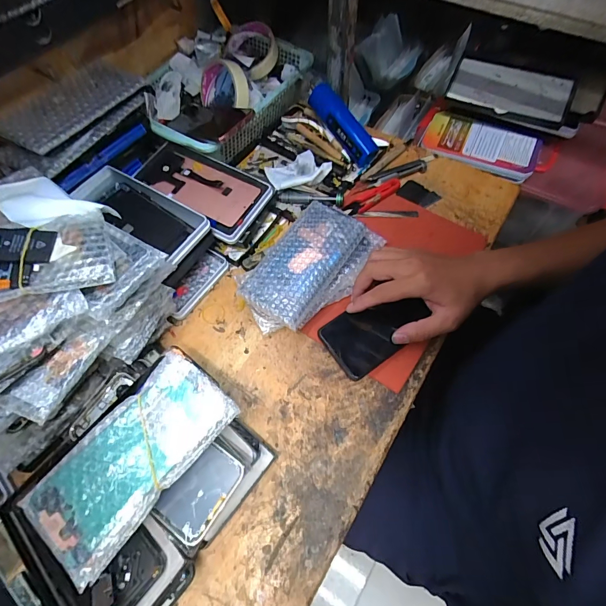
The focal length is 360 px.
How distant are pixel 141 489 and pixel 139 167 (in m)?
0.411

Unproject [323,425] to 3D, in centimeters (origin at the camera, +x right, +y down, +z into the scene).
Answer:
(2.2, 13.3, 38.8)

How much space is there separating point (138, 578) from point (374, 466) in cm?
23.2

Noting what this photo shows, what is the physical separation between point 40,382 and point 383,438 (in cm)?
32.3

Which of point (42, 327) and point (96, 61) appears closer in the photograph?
point (42, 327)

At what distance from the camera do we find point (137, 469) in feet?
0.982

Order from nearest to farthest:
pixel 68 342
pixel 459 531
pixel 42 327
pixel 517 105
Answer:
pixel 42 327 → pixel 68 342 → pixel 459 531 → pixel 517 105

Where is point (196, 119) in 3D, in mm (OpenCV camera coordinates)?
(-173, -297, 581)

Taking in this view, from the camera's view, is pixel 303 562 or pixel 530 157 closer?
pixel 303 562

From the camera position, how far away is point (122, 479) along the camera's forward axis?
0.295 meters

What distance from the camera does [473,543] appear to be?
15.33 inches

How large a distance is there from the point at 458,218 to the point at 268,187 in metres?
0.267

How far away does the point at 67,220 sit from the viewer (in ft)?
1.062

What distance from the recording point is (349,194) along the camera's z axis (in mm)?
521

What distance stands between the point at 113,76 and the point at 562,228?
26.84 inches

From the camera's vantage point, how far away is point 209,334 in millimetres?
440

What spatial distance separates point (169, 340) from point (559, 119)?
2.023 feet

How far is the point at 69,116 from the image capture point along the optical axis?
407 millimetres

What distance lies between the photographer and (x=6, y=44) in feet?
1.069

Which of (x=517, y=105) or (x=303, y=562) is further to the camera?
(x=517, y=105)

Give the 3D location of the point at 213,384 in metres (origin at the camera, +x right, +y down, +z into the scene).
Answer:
(-0.084, 0.076, 0.338)

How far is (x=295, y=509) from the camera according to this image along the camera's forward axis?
354 mm

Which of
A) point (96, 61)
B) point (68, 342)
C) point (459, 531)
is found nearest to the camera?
point (68, 342)
